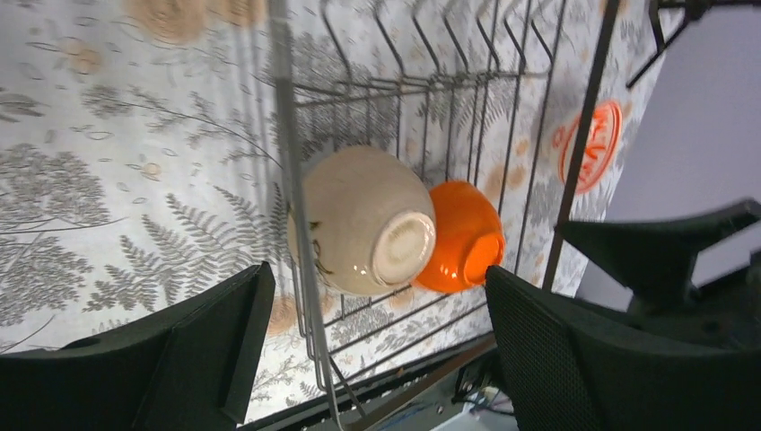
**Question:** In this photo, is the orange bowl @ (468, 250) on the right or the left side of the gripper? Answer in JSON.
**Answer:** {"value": "right"}

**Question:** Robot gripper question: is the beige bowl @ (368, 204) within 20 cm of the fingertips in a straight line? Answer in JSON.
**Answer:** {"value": true}

